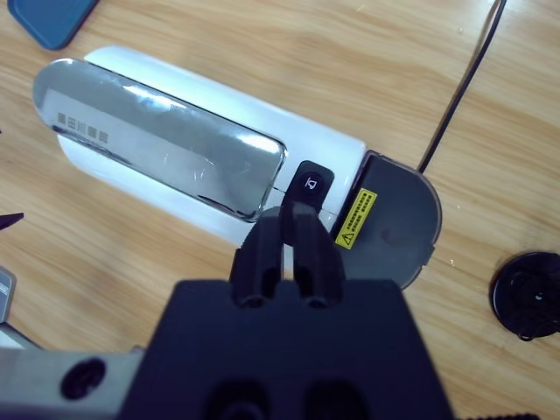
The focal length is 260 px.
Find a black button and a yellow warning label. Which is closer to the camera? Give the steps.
Black button: pixel (311, 185), depth ~ 14.0 cm
Yellow warning label: pixel (356, 218), depth ~ 19.0 cm
Depths: 14.0 < 19.0
Closer to the camera: black button
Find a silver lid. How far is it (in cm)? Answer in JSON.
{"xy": [167, 145], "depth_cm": 15.1}
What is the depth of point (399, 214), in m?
0.18
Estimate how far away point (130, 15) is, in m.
0.38
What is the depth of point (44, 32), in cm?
40.2
